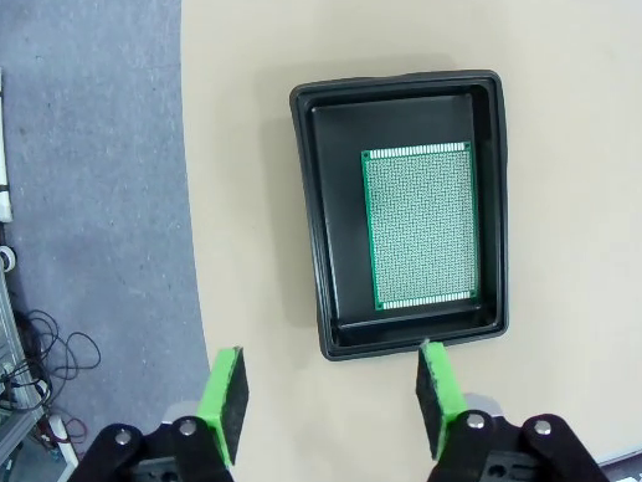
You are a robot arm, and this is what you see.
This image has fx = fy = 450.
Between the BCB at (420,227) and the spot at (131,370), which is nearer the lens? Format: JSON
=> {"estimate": "BCB at (420,227)"}
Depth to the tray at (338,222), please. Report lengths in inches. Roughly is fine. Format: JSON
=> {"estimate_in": 12}
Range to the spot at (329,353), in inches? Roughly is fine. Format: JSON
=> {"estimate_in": 12}
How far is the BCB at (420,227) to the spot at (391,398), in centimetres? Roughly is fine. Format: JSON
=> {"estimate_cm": 15}
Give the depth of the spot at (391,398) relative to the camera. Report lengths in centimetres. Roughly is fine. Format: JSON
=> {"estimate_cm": 36}
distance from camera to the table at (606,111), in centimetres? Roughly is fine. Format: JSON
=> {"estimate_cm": 30}
